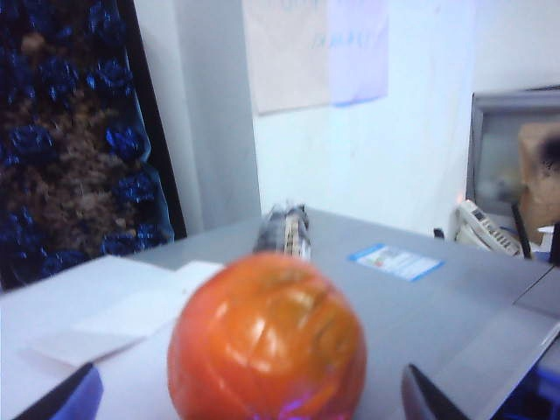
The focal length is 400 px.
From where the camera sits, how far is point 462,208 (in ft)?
3.06

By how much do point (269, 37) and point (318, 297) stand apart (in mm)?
468

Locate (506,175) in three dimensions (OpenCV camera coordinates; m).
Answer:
(0.582, -0.095, 1.064)

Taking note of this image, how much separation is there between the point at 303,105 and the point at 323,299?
484 millimetres

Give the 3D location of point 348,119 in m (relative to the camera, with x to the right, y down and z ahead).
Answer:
(0.101, -0.151, 0.656)

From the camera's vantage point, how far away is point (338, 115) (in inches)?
25.14

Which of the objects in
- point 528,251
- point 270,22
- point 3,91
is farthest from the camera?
point 528,251

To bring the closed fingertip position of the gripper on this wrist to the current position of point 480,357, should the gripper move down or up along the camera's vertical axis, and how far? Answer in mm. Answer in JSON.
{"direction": "down", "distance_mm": 39}

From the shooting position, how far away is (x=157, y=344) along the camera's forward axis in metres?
0.23

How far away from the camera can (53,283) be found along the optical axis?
316mm

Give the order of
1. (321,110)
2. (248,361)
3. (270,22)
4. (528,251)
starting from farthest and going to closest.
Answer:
(528,251) → (321,110) → (270,22) → (248,361)

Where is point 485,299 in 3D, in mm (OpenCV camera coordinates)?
(130, 59, 263)

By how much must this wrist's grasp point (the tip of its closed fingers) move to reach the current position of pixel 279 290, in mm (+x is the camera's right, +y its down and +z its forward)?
(6, -10, 44)

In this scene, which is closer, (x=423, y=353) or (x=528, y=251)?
(x=423, y=353)

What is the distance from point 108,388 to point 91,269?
16.7 cm

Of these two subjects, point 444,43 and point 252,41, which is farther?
point 444,43

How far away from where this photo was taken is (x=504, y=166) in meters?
1.06

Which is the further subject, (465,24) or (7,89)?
(465,24)

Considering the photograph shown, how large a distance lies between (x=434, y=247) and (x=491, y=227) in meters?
0.64

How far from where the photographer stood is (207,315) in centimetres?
13.6

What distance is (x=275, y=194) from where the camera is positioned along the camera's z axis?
1.926ft

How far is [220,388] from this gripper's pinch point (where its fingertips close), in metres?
0.04

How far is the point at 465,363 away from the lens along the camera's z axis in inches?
8.10

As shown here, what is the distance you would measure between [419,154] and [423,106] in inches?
3.72

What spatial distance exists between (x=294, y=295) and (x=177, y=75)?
23.83 inches

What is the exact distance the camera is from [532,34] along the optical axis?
1.32 meters

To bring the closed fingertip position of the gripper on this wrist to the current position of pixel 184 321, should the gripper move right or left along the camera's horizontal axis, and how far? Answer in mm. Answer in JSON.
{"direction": "left", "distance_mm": 28}
